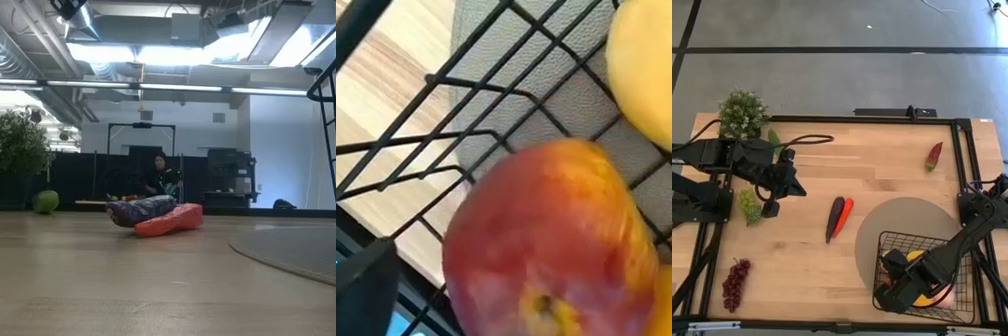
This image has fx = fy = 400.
<question>The point at <448, 312> is how far from the red apple at <550, 271> (millimeters)? No need to be exact.</question>
<answer>Roughly 141 mm in a straight line.</answer>
<question>Quick one: depth of the point at <406, 247> (millimeters)? No need to be exact.</question>
<answer>About 224 mm.</answer>
<question>I'd like to know which is nearer the camera: the point at <463, 9> or the red apple at <550, 271>.</question>
<answer>The red apple at <550, 271> is in front.</answer>
